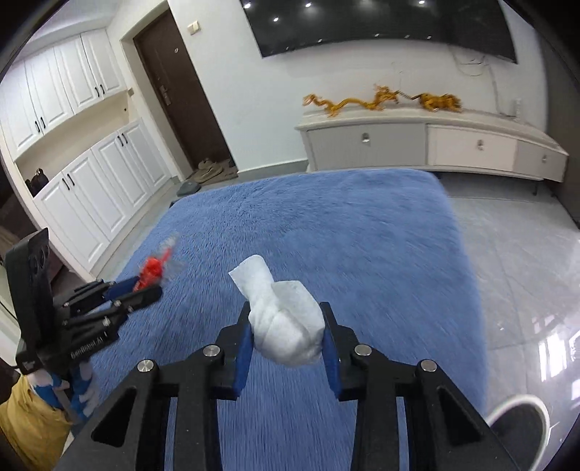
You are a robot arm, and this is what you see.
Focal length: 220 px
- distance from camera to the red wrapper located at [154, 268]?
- 19.2 cm
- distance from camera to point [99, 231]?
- 144.2 cm
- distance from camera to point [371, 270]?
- 21.7 cm
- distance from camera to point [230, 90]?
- 109.7 cm
